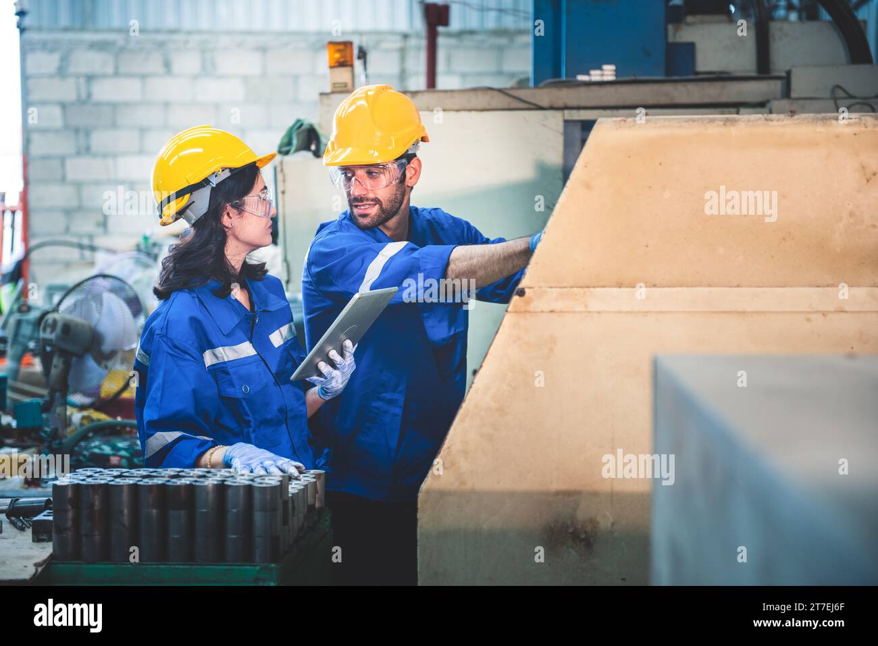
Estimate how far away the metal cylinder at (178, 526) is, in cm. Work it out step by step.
Edges: (180, 481), (180, 563)
Actual size ~ 15.7 cm
Apparent size = 563 - 481 = 82 px
Focal length ~ 2050 px
Distance = focal length * actual size / apparent size = 2050 * 15.7 / 82 = 392.5 cm
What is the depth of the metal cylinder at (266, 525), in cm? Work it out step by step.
Edges: (266, 476), (266, 563)
Actual size ~ 16.5 cm
Apparent size = 563 - 476 = 87 px
Distance = focal length * actual size / apparent size = 2050 * 16.5 / 87 = 388.8 cm
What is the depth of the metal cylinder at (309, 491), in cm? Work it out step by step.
Edges: (307, 474), (313, 505)
Actual size ~ 6.4 cm
Apparent size = sqrt((313 - 307)**2 + (505 - 474)**2) = 32 px
Distance = focal length * actual size / apparent size = 2050 * 6.4 / 32 = 410.0 cm
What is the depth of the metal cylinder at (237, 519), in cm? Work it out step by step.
Edges: (239, 475), (237, 563)
Actual size ~ 16.8 cm
Apparent size = sqrt((239 - 237)**2 + (563 - 475)**2) = 88 px
Distance = focal length * actual size / apparent size = 2050 * 16.8 / 88 = 391.4 cm
